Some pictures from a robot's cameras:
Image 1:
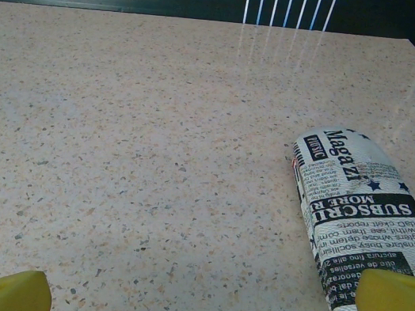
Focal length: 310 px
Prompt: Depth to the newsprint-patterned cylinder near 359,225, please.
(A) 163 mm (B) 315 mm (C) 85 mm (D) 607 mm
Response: A

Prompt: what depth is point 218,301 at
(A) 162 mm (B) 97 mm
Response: A

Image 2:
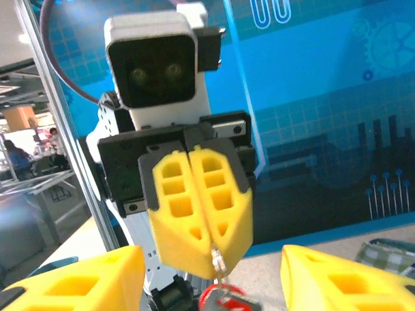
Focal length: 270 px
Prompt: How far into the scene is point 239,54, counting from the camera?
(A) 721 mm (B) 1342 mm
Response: A

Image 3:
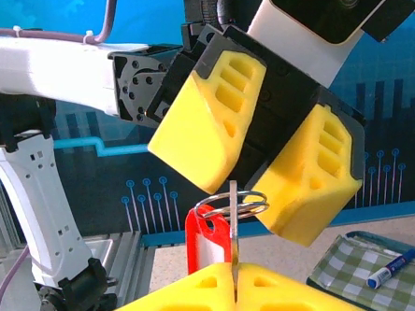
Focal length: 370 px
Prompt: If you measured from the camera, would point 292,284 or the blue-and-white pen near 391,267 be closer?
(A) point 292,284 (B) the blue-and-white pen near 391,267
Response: A

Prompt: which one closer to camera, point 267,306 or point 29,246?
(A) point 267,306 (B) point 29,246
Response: A

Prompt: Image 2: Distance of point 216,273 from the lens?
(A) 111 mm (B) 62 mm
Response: A

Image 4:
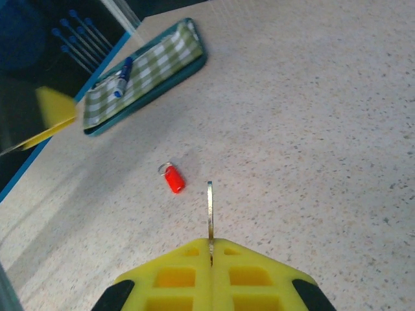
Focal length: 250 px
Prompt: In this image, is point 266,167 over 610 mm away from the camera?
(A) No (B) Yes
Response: A

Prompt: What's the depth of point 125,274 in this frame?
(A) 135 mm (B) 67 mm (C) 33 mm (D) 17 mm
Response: B

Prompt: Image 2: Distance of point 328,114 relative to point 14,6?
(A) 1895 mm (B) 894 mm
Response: B

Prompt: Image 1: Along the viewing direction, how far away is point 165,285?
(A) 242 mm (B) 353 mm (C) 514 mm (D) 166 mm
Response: D

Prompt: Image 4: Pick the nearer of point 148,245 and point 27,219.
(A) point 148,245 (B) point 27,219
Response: A

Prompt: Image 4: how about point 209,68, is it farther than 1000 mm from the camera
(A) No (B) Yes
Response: A

